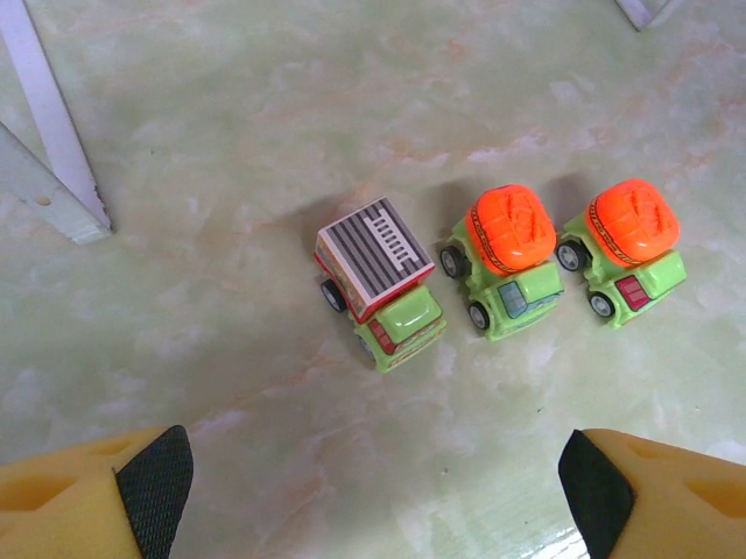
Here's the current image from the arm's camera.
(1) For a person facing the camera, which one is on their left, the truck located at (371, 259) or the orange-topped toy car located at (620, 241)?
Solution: The orange-topped toy car
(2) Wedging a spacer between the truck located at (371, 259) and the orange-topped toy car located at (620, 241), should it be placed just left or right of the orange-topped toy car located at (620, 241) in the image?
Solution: Left
